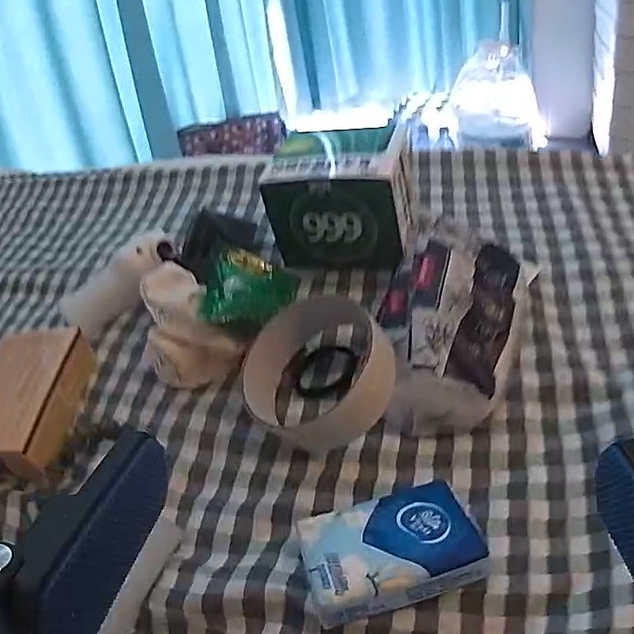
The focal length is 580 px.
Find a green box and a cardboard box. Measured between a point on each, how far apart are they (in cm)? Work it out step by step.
Green box: pixel (339, 190), depth: about 35.1 cm
Cardboard box: pixel (19, 413), depth: about 27.6 cm
Difference in the image plane: about 22.3 cm
Depth difference = 35.1 - 27.6 = 7.5 cm
Total distance = sqrt(difference in the image plane^2 + depth difference^2) = sqrt(22.3^2 + 7.5^2) = 23.5 cm
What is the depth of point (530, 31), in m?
1.778
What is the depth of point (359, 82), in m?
2.098
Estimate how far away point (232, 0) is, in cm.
166.7
